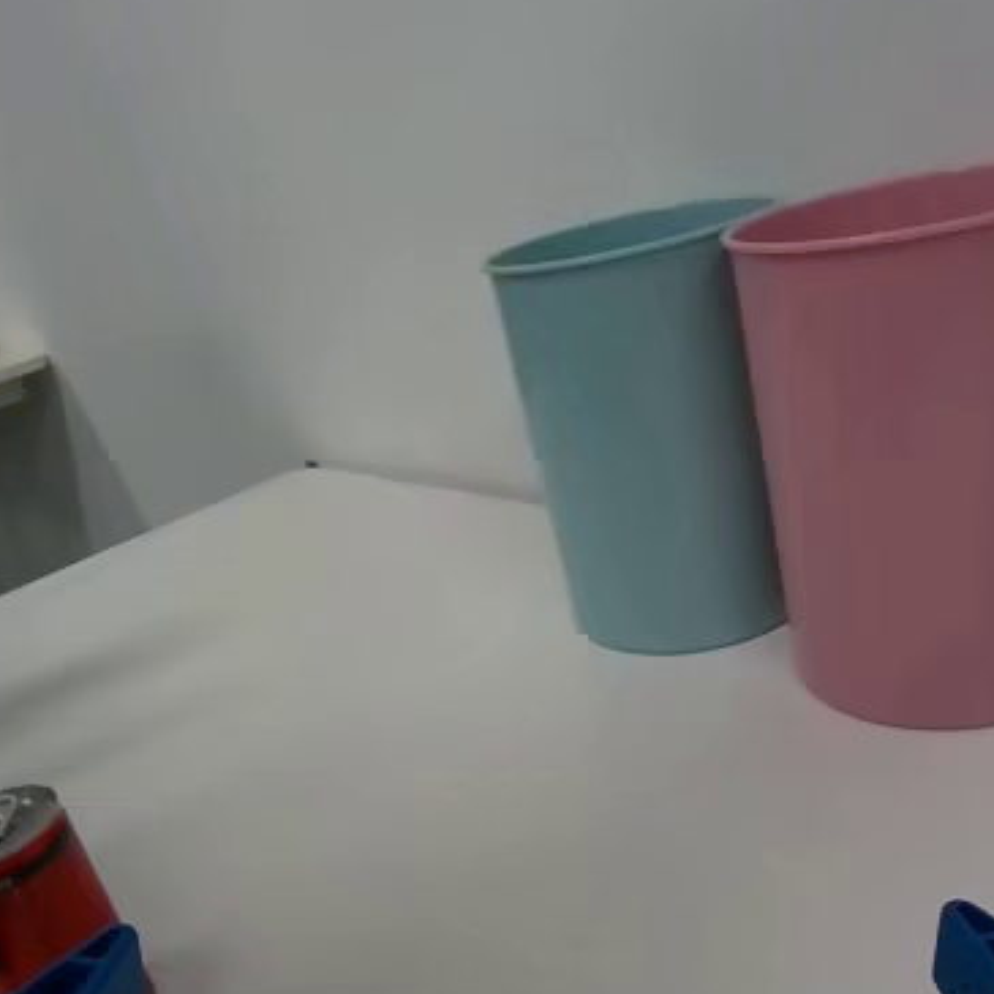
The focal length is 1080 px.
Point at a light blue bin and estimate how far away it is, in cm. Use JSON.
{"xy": [641, 428], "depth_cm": 54.7}
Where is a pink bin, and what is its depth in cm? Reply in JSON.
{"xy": [943, 439], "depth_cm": 42.8}
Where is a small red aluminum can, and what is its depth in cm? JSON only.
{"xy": [17, 897], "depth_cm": 37.6}
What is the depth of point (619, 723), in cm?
55.6
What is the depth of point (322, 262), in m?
0.994
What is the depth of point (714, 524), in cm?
56.9
